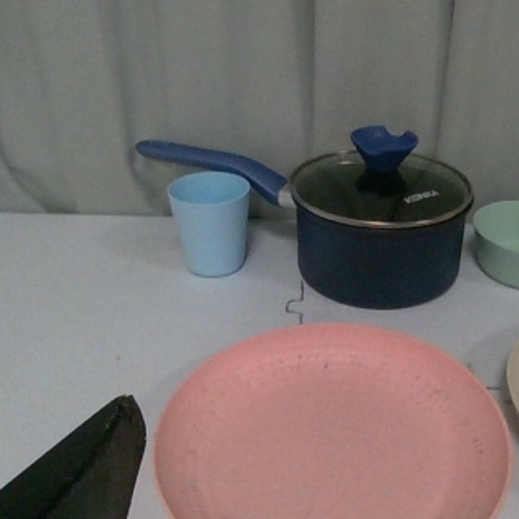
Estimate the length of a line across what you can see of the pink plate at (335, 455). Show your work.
Real size ≈ 21.8 cm
Edge pixels: (155, 461), (510, 461)
Size in pixels = 510 - 155 = 355 px
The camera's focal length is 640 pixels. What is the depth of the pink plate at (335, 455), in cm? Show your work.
Distance from the camera = focal length × real size / size in pixels = 640 × 21.8 / 355 = 39.3 cm
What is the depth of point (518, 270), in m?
0.603
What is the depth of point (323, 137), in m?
0.652
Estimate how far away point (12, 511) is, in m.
0.073
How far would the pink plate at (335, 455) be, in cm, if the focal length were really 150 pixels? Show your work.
Distance from the camera = focal length × real size / size in pixels = 150 × 21.8 / 355 = 9.2 cm
